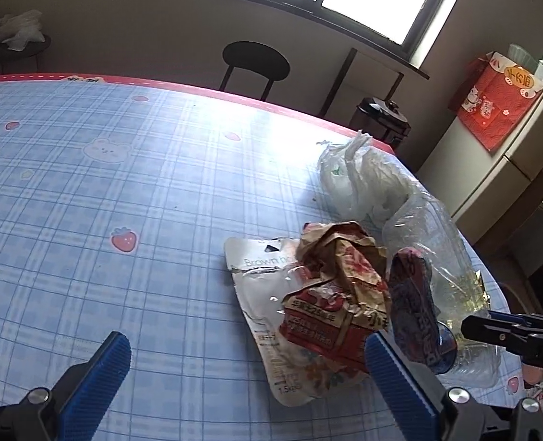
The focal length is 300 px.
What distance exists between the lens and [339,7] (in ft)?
4.05

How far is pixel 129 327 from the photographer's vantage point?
199mm

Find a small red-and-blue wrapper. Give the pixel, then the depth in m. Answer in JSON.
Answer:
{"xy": [411, 310], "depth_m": 0.206}

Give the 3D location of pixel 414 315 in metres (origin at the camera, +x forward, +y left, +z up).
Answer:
(0.204, -0.114, -0.071)

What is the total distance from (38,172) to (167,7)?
1.08 m

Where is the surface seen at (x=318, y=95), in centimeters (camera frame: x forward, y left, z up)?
(145.6, -25.4, 66.5)

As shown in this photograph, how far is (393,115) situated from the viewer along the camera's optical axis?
3.950 ft

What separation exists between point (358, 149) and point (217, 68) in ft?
3.66

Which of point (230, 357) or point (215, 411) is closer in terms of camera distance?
point (215, 411)

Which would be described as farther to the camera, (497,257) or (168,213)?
(497,257)

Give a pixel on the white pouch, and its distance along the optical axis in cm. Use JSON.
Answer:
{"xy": [262, 281], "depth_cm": 26.2}

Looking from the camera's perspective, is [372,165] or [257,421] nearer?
[257,421]

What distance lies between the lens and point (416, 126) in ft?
5.59

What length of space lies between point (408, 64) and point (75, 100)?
5.310 feet

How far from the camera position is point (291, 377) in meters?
0.21

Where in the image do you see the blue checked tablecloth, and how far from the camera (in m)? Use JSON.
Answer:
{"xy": [57, 233], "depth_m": 0.227}

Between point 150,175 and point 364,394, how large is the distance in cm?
32.5

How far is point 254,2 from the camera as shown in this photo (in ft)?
3.33

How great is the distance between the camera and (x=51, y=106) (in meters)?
0.36

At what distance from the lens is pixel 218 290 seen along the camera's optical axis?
25.3 centimetres
